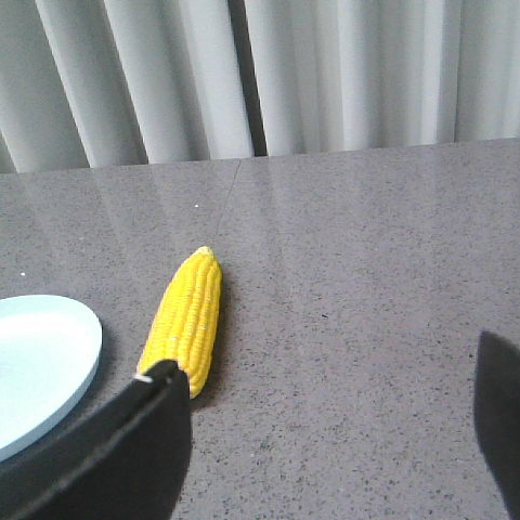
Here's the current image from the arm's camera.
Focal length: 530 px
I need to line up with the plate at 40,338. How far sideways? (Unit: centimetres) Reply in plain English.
The lateral offset of the plate at 40,338 from the gripper fingertips is 25.0 centimetres left.

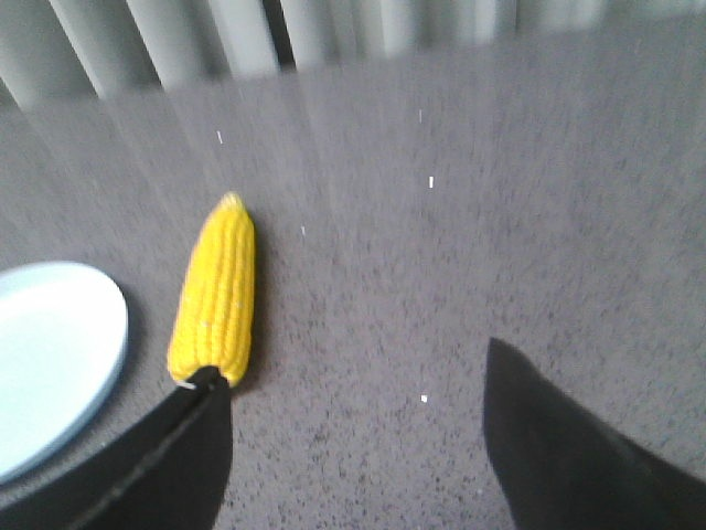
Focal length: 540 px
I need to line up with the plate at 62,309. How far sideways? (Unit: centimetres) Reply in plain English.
The lateral offset of the plate at 62,309 from the gripper fingertips is 23.0 centimetres left.

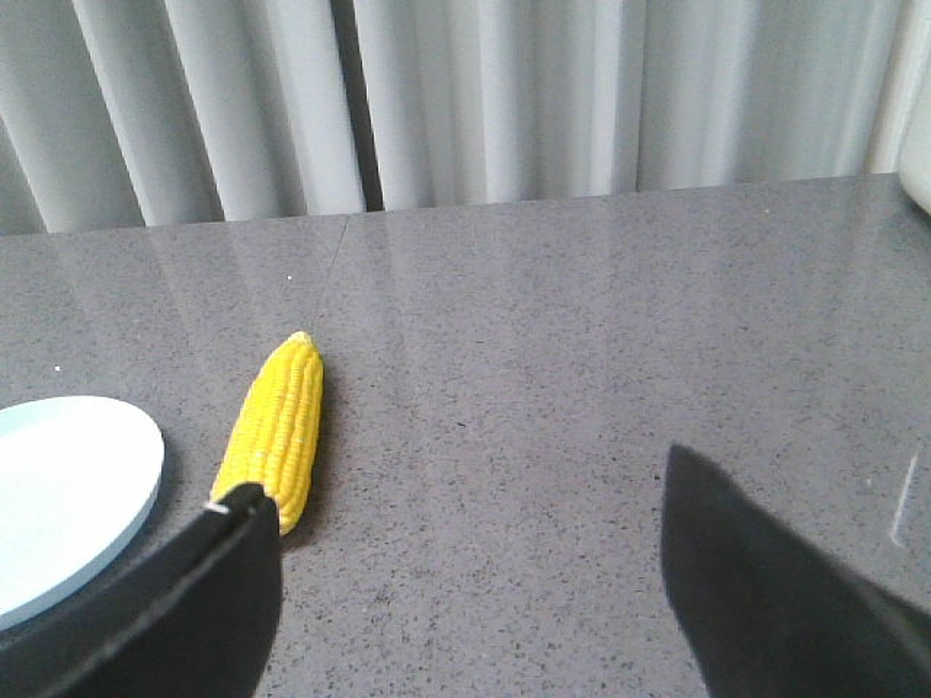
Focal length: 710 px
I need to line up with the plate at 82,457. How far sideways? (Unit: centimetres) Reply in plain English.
The lateral offset of the plate at 82,457 from the gripper fingertips is 24.8 centimetres left.

